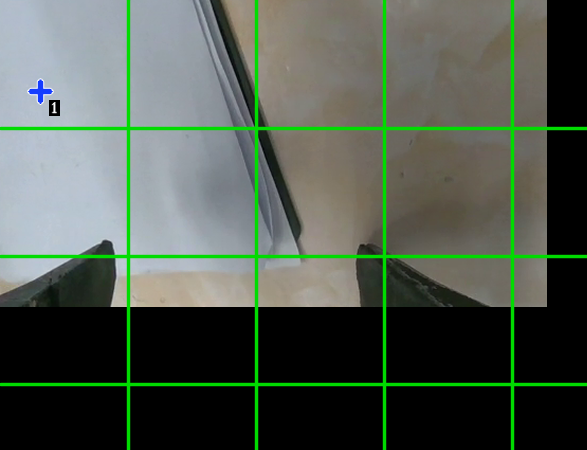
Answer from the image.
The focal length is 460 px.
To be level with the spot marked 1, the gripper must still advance 2.7 in.
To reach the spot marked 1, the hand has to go left.
